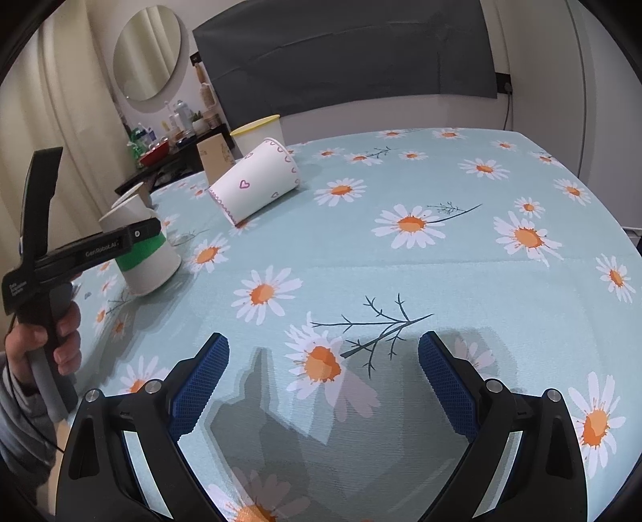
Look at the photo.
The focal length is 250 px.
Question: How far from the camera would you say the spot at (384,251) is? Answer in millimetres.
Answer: 180 mm

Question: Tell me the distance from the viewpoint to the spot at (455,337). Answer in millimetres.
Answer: 118 mm

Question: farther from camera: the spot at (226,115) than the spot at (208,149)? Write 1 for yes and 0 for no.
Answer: 1

